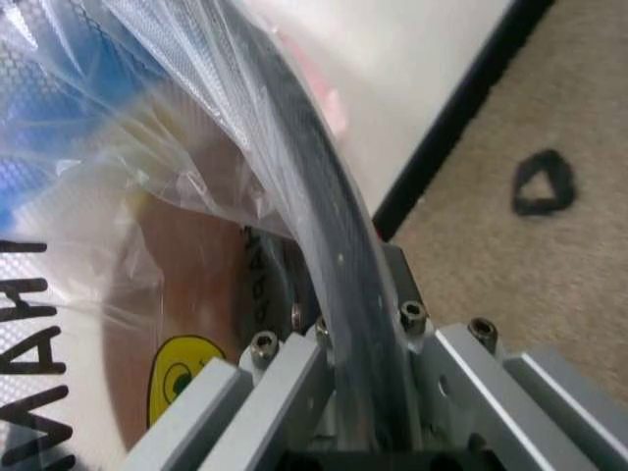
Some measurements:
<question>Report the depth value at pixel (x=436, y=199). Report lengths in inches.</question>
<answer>18.4 inches.</answer>
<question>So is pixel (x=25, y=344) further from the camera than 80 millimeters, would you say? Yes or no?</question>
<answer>Yes.</answer>
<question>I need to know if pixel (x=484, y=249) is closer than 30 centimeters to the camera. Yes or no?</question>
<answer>No.</answer>
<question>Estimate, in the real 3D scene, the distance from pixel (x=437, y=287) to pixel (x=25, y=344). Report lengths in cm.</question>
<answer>41.2 centimeters.</answer>
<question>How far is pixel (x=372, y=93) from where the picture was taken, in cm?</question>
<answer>40.8 centimeters.</answer>
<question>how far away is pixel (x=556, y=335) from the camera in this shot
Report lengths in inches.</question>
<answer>12.2 inches.</answer>
